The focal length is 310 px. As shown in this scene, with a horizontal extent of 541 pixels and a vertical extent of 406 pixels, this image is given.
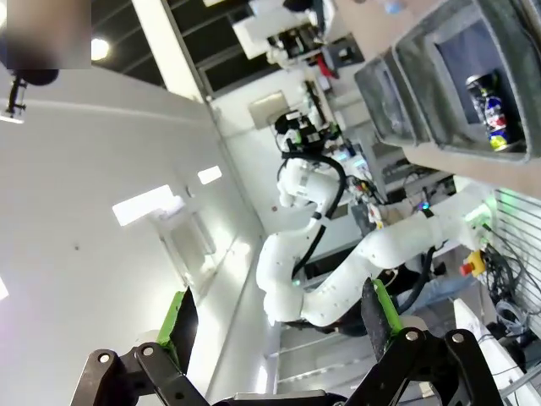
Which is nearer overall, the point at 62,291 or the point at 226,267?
the point at 62,291

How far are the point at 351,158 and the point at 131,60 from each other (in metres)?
4.36

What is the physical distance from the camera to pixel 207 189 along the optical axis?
4468 millimetres

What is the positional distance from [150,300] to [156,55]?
4390 millimetres

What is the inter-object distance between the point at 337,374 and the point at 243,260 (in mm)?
2127

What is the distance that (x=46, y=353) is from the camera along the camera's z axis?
1201mm

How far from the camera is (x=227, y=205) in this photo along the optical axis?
5.01 meters

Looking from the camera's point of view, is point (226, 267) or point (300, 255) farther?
point (226, 267)

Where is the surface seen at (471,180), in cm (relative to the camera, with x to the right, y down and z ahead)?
(61.4, -8.8, 79.7)

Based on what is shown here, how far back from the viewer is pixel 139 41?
4523 mm

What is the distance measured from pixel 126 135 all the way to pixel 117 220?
3.699 ft

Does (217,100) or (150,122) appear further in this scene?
(217,100)

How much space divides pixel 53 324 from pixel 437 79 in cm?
196.2

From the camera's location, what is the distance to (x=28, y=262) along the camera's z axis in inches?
53.54

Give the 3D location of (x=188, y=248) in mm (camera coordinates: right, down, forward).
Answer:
(-846, 403, 3150)

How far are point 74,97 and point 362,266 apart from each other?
2.82 meters

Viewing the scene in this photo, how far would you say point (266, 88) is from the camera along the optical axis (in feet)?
19.16

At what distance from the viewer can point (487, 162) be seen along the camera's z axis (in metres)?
0.47

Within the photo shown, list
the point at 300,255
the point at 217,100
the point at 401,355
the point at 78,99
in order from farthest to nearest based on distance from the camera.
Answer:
the point at 217,100
the point at 78,99
the point at 300,255
the point at 401,355

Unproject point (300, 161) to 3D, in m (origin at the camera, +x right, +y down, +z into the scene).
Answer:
(0.098, -0.150, 0.949)

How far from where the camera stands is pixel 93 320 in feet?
5.38

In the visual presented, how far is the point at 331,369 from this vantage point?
136.11 inches

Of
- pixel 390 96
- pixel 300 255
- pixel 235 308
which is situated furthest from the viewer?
pixel 235 308
